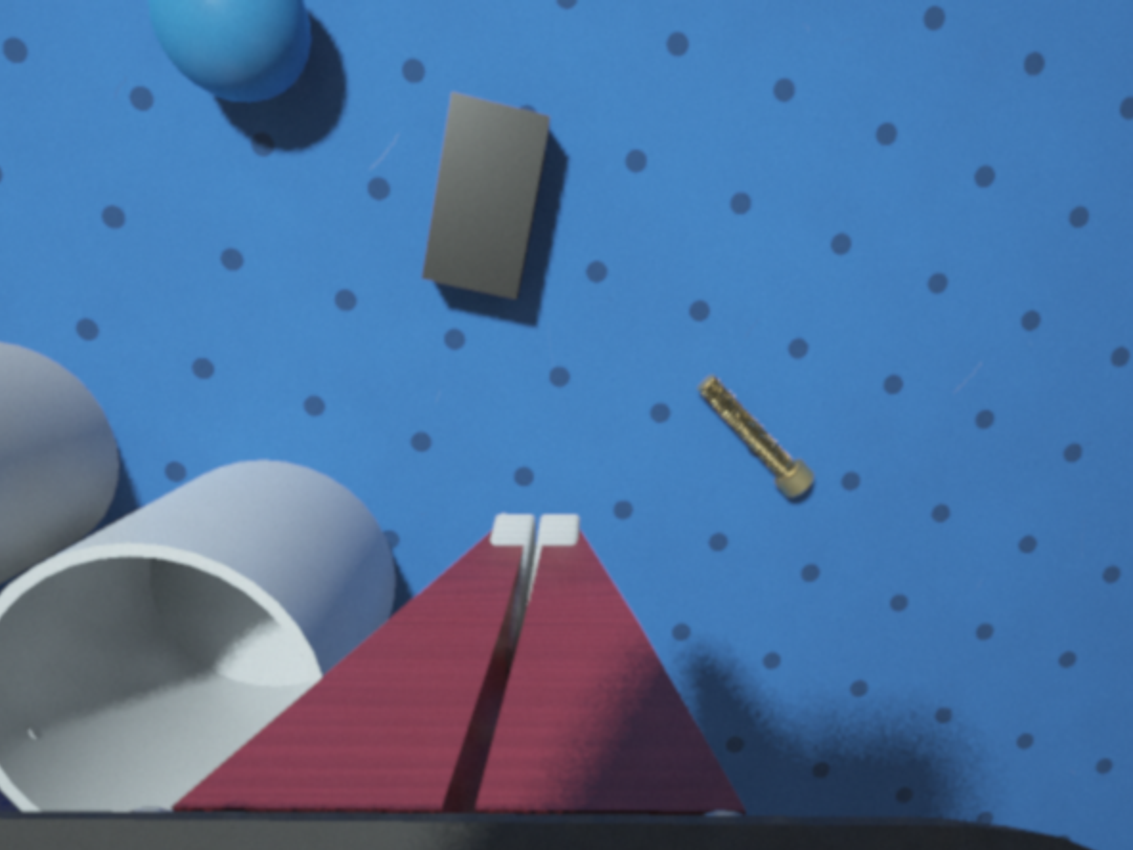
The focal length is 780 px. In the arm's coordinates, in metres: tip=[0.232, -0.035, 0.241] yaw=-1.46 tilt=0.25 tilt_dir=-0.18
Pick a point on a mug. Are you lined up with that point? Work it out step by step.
Mug: at (178, 640)
Where the gripper would land: (545, 395)
Offset right in the image ≈ -0.126 m
Offset up in the image ≈ -0.084 m
Image right, in the arm's axes = (cos(yaw), sin(yaw)) = (cos(-1.46), sin(-1.46)) = (0.111, -0.994)
Image up, in the arm's axes = (-sin(yaw), cos(yaw)) = (0.994, 0.111)
Move = offset right * image right + offset up * image up = -0.126 * (0.111, -0.994) + (-0.084) * (0.994, 0.111) = (-0.097, 0.116) m
Goal = tip + move = (0.232, -0.035) + (-0.097, 0.116) = (0.135, 0.081) m
Length of the move = sqrt((-0.097)^2 + 0.116^2) = 0.151 m
Lined up (within 0.02 m)? 0.151 >= 0.02, so no
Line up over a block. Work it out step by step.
Block: at (485, 196)
Where the gripper would land: (545, 395)
Offset right in the image ≈ -0.016 m
Offset up in the image ≈ 0.061 m
Image right, in the arm's axes = (cos(yaw), sin(yaw)) = (cos(-1.46), sin(-1.46)) = (0.111, -0.994)
Image up, in the arm's axes = (-sin(yaw), cos(yaw)) = (0.994, 0.111)
Move = offset right * image right + offset up * image up = -0.016 * (0.111, -0.994) + 0.061 * (0.994, 0.111) = (0.059, 0.023) m
Goal = tip + move = (0.232, -0.035) + (0.059, 0.023) = (0.291, -0.012) m
Length of the move = sqrt(0.059^2 + 0.023^2) = 0.063 m
Already lined up (within 0.02 m)? 0.063 >= 0.02, so no
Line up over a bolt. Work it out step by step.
Bolt: at (758, 439)
Where the gripper would land: (545, 395)
Offset right in the image ≈ 0.071 m
Offset up in the image ≈ -0.014 m
Image right, in the arm's axes = (cos(yaw), sin(yaw)) = (cos(-1.46), sin(-1.46)) = (0.111, -0.994)
Image up, in the arm's axes = (-sin(yaw), cos(yaw)) = (0.994, 0.111)
Move = offset right * image right + offset up * image up = 0.071 * (0.111, -0.994) + (-0.014) * (0.994, 0.111) = (-0.006, -0.072) m
Goal = tip + move = (0.232, -0.035) + (-0.006, -0.072) = (0.226, -0.107) m
Length of the move = sqrt((-0.006)^2 + (-0.072)^2) = 0.072 m
Already lined up (within 0.02 m)? 0.072 >= 0.02, so no
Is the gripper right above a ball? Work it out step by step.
Ball: at (234, 44)
Where the gripper would land: (545, 395)
Offset right in the image ≈ -0.078 m
Offset up in the image ≈ 0.095 m
Image right, in the arm's axes = (cos(yaw), sin(yaw)) = (cos(-1.46), sin(-1.46)) = (0.111, -0.994)
Image up, in the arm's axes = (-sin(yaw), cos(yaw)) = (0.994, 0.111)
Move = offset right * image right + offset up * image up = -0.078 * (0.111, -0.994) + 0.095 * (0.994, 0.111) = (0.086, 0.088) m
Goal = tip + move = (0.232, -0.035) + (0.086, 0.088) = (0.318, 0.053) m
Length of the move = sqrt(0.086^2 + 0.088^2) = 0.123 m
Lined up (within 0.02 m)? 0.123 >= 0.02, so no
